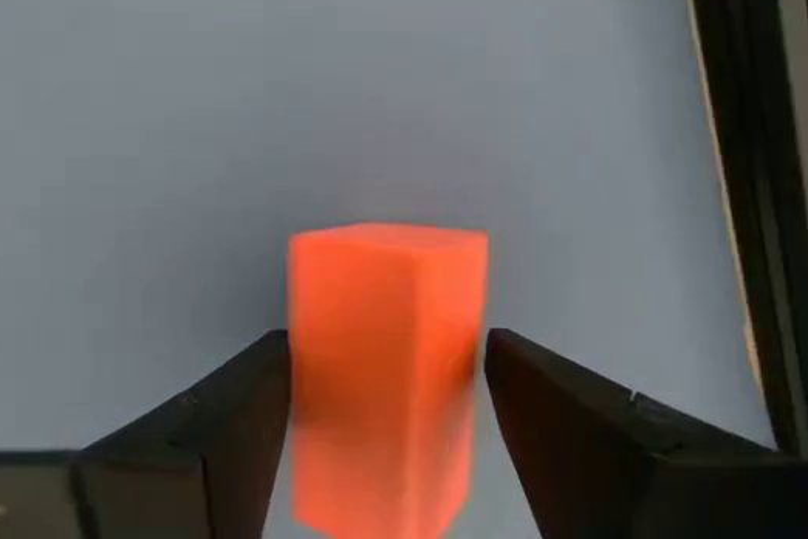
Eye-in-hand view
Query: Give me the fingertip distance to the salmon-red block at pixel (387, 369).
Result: 0.024 meters
